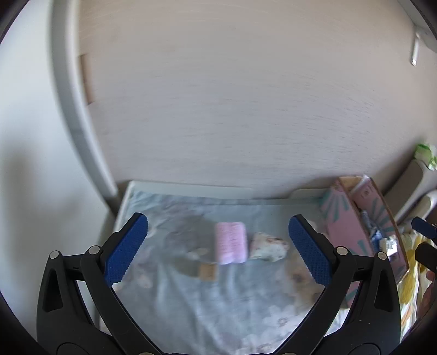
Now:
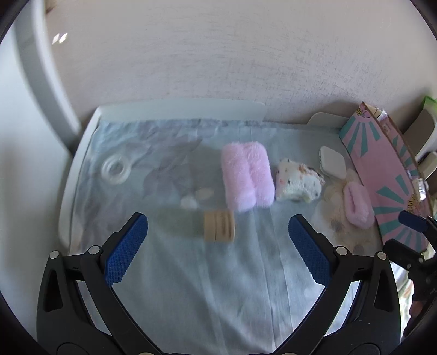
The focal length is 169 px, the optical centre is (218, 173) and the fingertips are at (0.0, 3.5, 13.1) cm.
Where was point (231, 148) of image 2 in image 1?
[221, 226]
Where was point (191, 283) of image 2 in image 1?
[187, 302]
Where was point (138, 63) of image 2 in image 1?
[162, 159]
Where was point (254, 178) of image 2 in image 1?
[233, 246]
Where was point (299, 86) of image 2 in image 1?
[279, 175]
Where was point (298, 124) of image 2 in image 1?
[282, 199]
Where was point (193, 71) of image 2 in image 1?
[199, 169]
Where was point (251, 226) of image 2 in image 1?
[229, 273]
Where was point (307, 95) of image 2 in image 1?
[287, 179]
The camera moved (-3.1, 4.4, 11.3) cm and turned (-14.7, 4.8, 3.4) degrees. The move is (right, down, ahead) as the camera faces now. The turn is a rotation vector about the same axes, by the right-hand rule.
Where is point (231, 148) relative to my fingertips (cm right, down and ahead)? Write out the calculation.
Match in image 1: (221, 226)
Lens distortion: small
Without the rotation = (221, 226) rotated by (14.7, -4.8, -3.4) degrees = (209, 181)
Shift in y = 181 - 148 = 33 px
Pixels from centre = 181 - 173 = 8 px
Depth = (focal length * move down - pixels from centre * move ahead) / shift = (169 * 4.4 - 8 * 11.3) / 33 = (743.6 - 90.4) / 33 = 653.2 / 33 = 19.8 cm
Right of the camera = (x - centre x) * depth / focal length = (231 - 218) * 19.8 / 169 = 1.5 cm
Down from the camera = (y - centre y) * depth / focal length = (148 - 173) * 19.8 / 169 = -2.9 cm
Offset = (right, down, depth) - fingertips = (1.5, -2.9, 19.8) - (0.0, 3.5, 13.1) = (1.5, -6.4, 6.7) cm
Is that point where the fingertips would close? no
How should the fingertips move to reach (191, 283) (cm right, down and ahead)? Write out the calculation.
Match in image 1: (187, 302)
Lens distortion: too large to triangulate
Estimated depth: about 13.7 cm
Right of the camera: about -2.7 cm
Down from the camera: about 10.7 cm
Offset = (right, down, depth) - fingertips = (-2.7, 10.7, 13.7) - (0.0, 3.5, 13.1) = (-2.7, 7.2, 0.6) cm
Is that point where the fingertips would close? no
